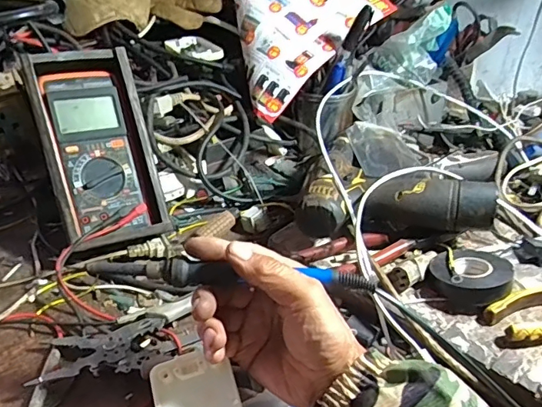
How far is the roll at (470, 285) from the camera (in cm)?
46.6
